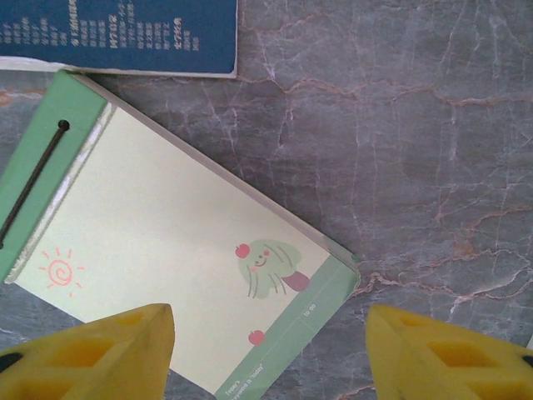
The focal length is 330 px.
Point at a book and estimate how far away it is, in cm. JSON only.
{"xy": [128, 221], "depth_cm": 13.3}
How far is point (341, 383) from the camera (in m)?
0.177
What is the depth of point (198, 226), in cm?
13.5
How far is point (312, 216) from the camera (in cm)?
15.3
